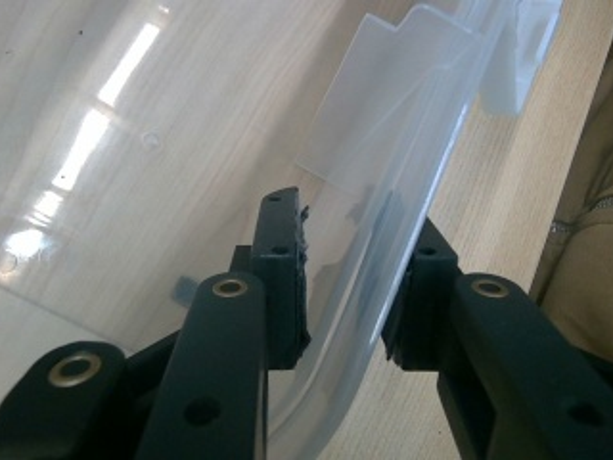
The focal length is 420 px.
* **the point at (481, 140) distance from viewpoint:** 0.191 meters
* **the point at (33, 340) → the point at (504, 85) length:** 0.174 meters
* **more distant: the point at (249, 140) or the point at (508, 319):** The point at (249, 140)
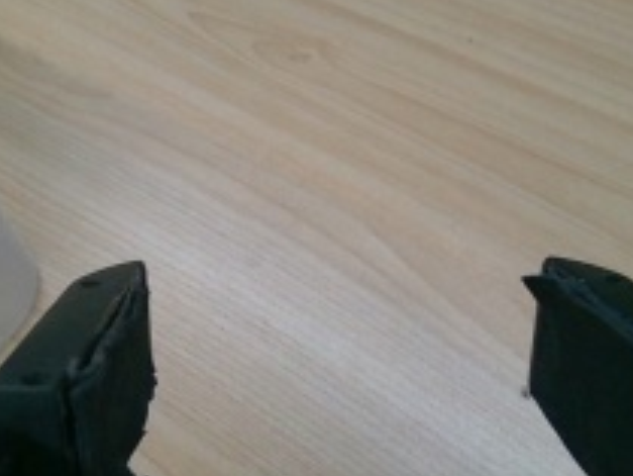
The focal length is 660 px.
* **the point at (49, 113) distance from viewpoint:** 0.278 meters
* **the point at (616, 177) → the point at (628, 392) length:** 0.198 meters
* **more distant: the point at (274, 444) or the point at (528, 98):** The point at (528, 98)
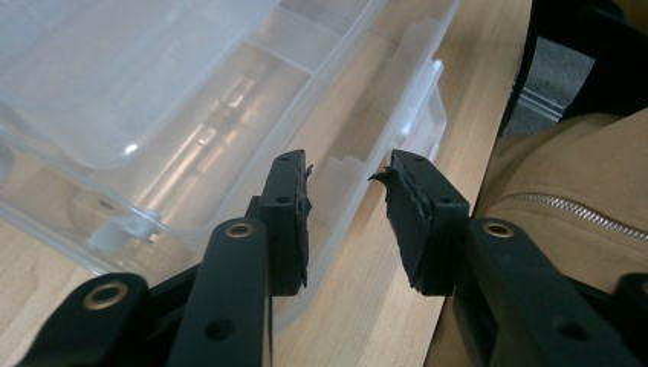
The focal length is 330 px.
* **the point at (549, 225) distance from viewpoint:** 0.223 meters
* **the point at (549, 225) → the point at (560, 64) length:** 1.484 meters
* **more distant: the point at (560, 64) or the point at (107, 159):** The point at (560, 64)
